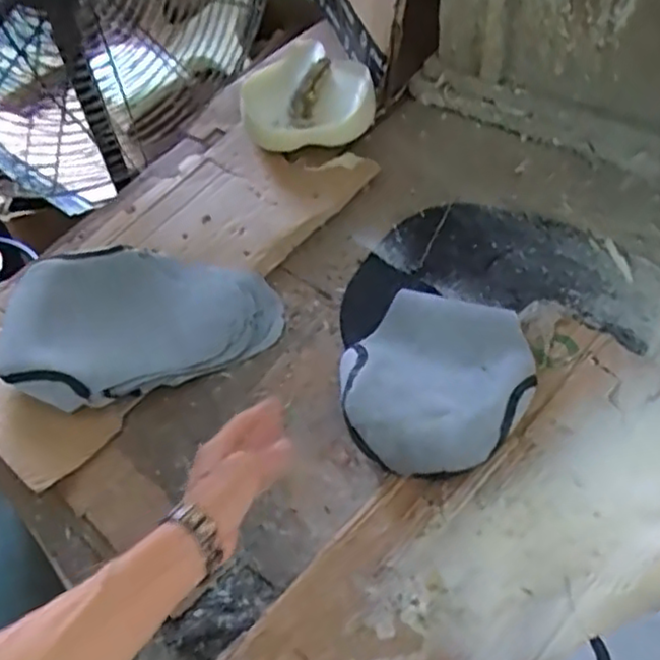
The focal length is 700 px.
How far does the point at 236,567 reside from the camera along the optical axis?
0.70 m

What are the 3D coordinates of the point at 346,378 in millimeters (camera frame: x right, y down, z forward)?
(18, 52, 764)

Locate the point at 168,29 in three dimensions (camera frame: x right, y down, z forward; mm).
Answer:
(-320, -593, 1391)

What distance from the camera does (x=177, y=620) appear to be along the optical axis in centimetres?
68.8

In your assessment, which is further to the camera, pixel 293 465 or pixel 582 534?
pixel 293 465

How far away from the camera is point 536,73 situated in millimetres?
996

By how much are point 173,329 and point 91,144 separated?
0.49 meters

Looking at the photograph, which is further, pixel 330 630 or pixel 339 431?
pixel 339 431

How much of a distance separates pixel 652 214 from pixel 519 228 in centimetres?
18.1

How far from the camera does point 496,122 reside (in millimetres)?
1059

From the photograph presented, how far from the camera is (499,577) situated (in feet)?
2.16

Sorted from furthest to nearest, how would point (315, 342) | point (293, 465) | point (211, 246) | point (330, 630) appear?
point (211, 246) > point (315, 342) > point (293, 465) > point (330, 630)

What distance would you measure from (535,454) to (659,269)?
1.022 feet

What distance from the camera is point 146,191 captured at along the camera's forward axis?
1.05 metres

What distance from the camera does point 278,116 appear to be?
102.0 centimetres

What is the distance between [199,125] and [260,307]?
1.279 ft

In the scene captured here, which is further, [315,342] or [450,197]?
[450,197]

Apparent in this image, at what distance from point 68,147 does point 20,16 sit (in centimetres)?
21.0

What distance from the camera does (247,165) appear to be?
1028 millimetres

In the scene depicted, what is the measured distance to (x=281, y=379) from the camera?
2.684ft

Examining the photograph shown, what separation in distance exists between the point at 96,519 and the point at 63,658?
1.153 ft

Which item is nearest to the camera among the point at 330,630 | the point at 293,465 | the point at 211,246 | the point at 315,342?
the point at 330,630

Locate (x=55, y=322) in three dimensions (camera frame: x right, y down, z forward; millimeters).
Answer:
(-343, -10, 879)
